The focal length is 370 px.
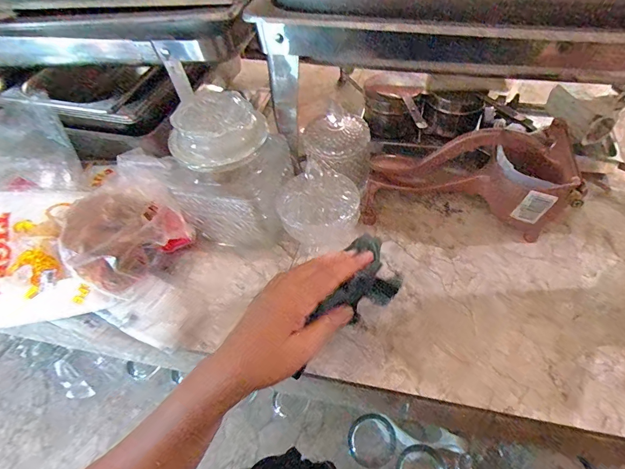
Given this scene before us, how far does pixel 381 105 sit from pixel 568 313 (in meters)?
0.37

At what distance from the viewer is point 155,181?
462 mm

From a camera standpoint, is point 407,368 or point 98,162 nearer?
point 407,368

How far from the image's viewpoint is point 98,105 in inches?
19.22

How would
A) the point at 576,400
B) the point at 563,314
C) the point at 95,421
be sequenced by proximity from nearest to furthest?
1. the point at 576,400
2. the point at 563,314
3. the point at 95,421

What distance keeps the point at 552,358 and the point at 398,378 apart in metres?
0.15

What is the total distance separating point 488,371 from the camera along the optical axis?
1.123 ft

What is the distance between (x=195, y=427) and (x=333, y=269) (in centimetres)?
16.5

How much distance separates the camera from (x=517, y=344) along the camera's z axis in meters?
0.35

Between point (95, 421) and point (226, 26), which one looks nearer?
point (226, 26)

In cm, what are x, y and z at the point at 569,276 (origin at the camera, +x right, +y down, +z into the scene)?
(29.8, 4.9, 39.7)

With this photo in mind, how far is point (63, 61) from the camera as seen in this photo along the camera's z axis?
0.50 m

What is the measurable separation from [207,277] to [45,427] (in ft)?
1.62

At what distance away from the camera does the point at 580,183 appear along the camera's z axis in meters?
0.34

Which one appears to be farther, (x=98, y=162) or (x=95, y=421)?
(x=95, y=421)

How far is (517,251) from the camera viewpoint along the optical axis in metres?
0.42

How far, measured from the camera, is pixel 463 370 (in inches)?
13.67

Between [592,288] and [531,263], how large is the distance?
68 millimetres

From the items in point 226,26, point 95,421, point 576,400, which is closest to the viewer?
point 576,400

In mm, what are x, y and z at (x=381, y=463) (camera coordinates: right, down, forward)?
(99, 325, 516)

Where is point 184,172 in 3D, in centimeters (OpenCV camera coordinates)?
(-13.5, -6.6, 41.4)

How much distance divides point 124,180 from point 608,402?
569mm

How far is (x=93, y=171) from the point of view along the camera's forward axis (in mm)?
539
